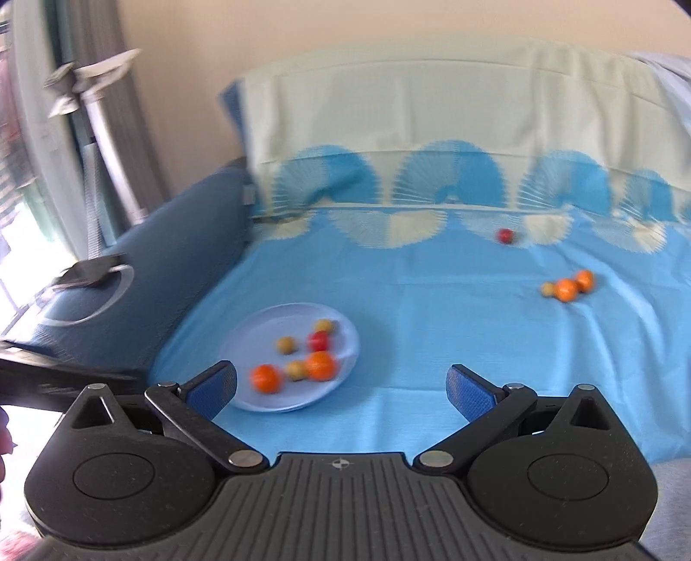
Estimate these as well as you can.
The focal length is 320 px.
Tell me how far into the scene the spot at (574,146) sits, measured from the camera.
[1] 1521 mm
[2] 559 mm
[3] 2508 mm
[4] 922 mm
[2] 559 mm
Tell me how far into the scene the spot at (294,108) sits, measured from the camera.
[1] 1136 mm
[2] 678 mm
[2] 678 mm
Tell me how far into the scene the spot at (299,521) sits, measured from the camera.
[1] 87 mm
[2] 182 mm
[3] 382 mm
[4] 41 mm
[4] 41 mm
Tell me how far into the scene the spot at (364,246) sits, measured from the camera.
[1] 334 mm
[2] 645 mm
[2] 645 mm
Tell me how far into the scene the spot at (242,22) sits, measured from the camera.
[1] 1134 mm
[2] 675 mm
[2] 675 mm
